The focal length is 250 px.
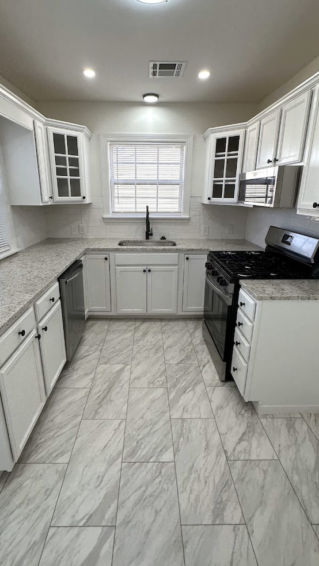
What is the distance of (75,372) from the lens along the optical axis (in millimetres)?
2282

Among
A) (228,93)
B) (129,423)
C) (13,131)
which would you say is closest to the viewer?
(129,423)

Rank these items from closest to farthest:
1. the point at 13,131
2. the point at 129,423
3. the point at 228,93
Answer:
the point at 129,423 → the point at 13,131 → the point at 228,93

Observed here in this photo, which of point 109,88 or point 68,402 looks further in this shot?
point 109,88

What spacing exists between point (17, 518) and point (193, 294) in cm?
238

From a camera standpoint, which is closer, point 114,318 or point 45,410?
point 45,410

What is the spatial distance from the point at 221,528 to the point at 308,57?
329 centimetres

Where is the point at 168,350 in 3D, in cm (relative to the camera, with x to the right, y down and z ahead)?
(9, 69, 264)

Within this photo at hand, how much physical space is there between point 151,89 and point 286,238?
2.15 meters

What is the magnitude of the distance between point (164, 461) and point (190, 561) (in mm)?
443

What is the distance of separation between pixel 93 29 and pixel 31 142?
1083mm

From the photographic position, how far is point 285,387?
6.18 feet

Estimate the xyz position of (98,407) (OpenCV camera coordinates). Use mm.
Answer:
(-462, 931, 1932)

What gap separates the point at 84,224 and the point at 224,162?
1.96 metres

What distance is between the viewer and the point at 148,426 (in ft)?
5.89

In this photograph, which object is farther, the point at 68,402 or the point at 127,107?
the point at 127,107

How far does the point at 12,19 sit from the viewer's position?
61.5 inches

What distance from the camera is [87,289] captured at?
9.89 feet

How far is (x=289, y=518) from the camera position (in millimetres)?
1336

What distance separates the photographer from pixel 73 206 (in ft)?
10.8

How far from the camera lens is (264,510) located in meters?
1.36

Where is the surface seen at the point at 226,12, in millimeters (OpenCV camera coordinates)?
(428, -1741, 1538)

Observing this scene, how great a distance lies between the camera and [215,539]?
125 cm
